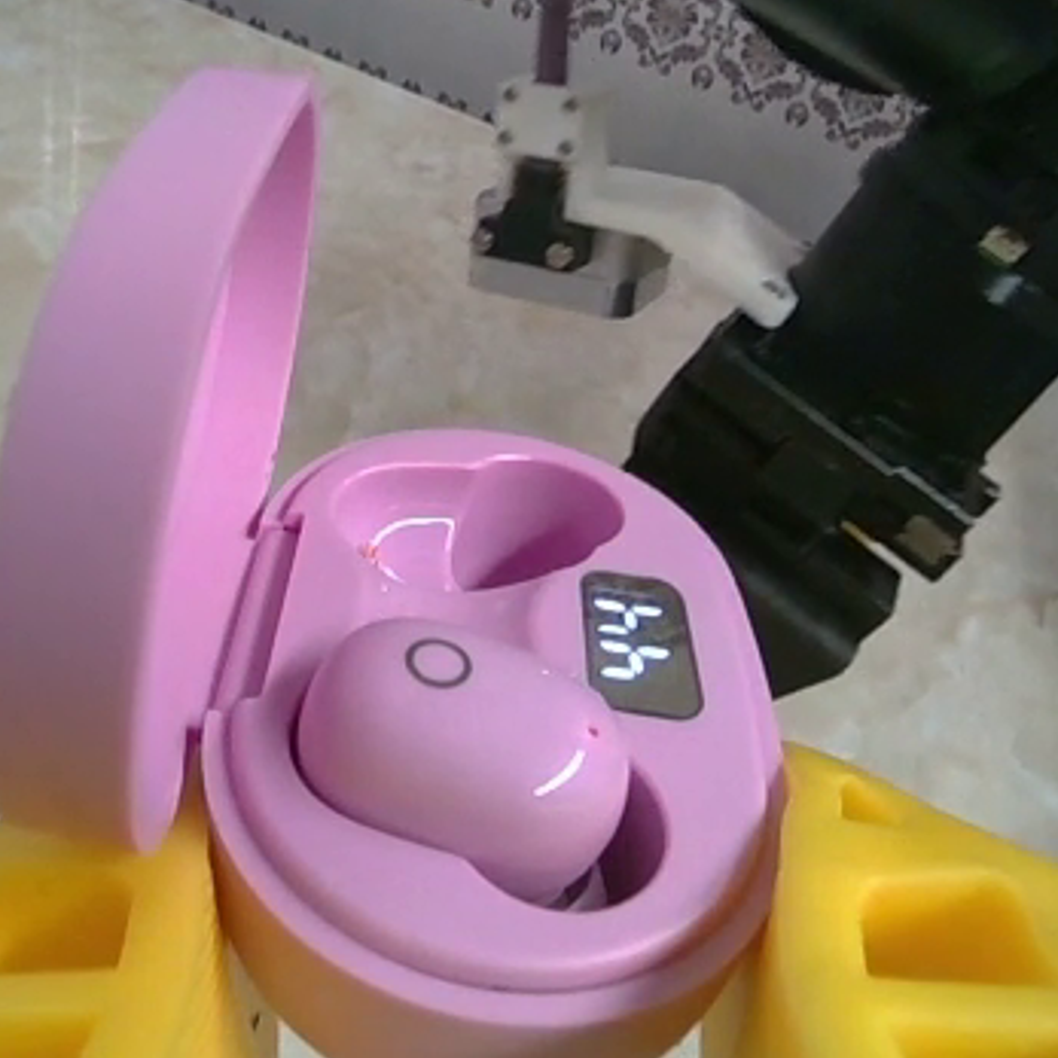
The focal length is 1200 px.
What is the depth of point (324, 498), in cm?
10.0
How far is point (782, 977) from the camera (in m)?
0.063
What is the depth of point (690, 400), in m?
0.242
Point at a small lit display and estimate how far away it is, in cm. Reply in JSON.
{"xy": [641, 654], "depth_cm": 8.9}
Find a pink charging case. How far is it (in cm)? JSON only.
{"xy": [724, 843], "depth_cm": 7.4}
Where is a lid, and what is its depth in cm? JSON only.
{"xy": [141, 471], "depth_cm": 5.8}
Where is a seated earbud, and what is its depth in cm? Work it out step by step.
Position in the image: (458, 757)
Edges: (314, 676), (620, 821)
Size in pixels = √((620 - 314)² + (821 - 676)²) = 339 px
Physical size ≈ 2.1 cm
Depth = focal length × physical size / size in pixels = 1200 × 2.1 / 339 = 7.4 cm
